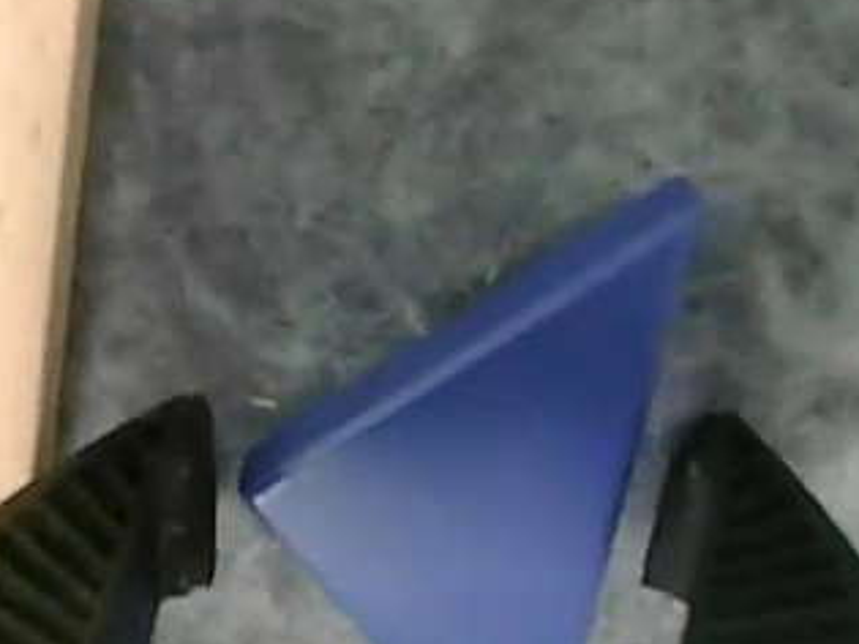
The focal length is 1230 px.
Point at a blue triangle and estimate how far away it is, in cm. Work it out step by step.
Location: (448, 489)
Edge pixels: (306, 412), (620, 497)
Size in the image = √((620 - 306)² + (497 - 412)²) = 325 px
True size ≈ 3.3 cm
Distance from the camera = focal length × true size / size in the image = 1230 × 3.3 / 325 = 12.5 cm
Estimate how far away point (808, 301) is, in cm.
12.5
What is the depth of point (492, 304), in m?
0.126
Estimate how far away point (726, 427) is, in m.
0.125
